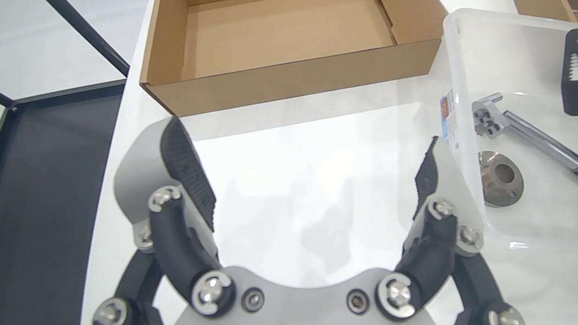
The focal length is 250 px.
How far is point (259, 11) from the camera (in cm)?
37.3
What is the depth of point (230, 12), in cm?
37.5
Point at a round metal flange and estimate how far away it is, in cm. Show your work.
Pixel: (501, 177)
Endpoints: (499, 153), (505, 206)
Size in pixels = √((505 − 499)² + (206 − 153)²) = 53 px
Actual size ≈ 5.1 cm
Depth = focal length × actual size ÷ size in pixels = 250 × 5.1 ÷ 53 = 24.1 cm
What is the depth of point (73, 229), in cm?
43.6
